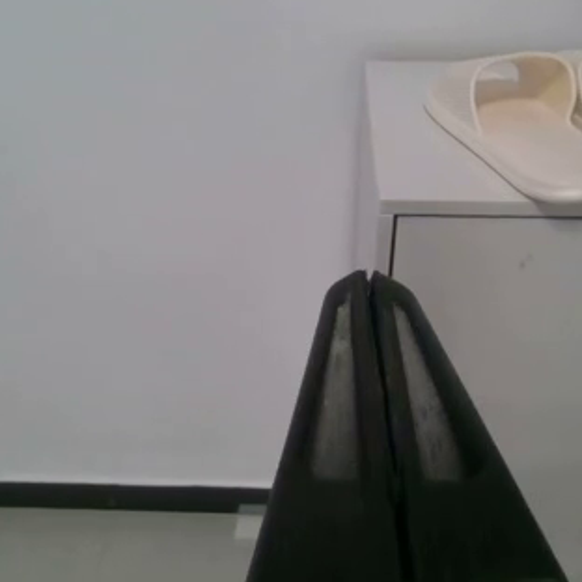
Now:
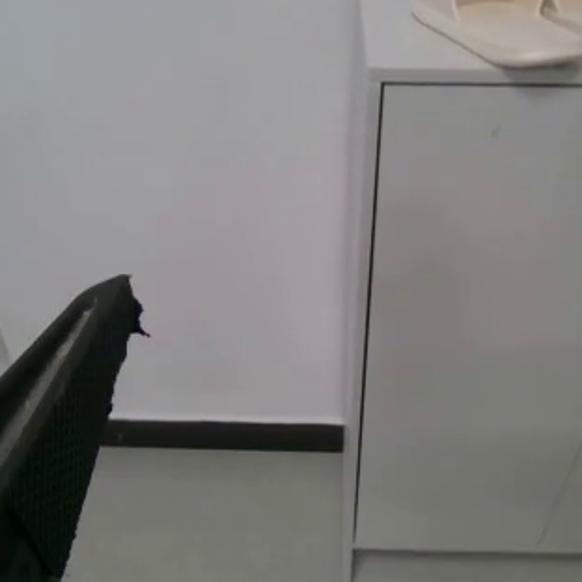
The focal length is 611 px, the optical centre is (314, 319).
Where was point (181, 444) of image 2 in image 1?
[175, 511]
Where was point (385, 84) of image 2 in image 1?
[398, 216]
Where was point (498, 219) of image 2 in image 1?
[523, 349]
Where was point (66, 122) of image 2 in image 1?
[49, 196]
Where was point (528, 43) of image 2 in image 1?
[564, 179]
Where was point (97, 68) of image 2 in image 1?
[82, 142]
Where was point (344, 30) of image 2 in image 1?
[350, 105]
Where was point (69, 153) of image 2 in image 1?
[53, 228]
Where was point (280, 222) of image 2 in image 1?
[280, 298]
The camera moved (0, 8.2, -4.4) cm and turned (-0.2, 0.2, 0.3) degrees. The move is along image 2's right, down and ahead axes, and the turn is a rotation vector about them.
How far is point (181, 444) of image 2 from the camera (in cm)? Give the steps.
In image 1: (175, 511)
Lens distortion: small
Without the rotation = (175, 511) rotated by (0.2, -0.2, -0.3) degrees = (174, 510)
Disparity in y = 510 - 444 = 66 px
Pixels from centre = 510 - 319 = 191 px
Depth = (focal length · move down - pixels from centre · move ahead) / disparity = (611 · 8.2 - 191 · (-4.4)) / 66 = (5010.2 - (-840.4)) / 66 = 5850.6 / 66 = 88.6 cm
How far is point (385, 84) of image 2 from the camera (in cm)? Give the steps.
In image 1: (398, 216)
Lens distortion: small
Without the rotation = (398, 216) rotated by (0.2, -0.2, -0.3) degrees = (395, 213)
Disparity in y = 213 - 84 = 129 px
Pixels from centre = 213 - 319 = -106 px
Depth = (focal length · move down - pixels from centre · move ahead) / disparity = (611 · 8.2 - (-106) · (-4.4)) / 129 = (5010.2 - 466.4) / 129 = 4543.8 / 129 = 35.2 cm
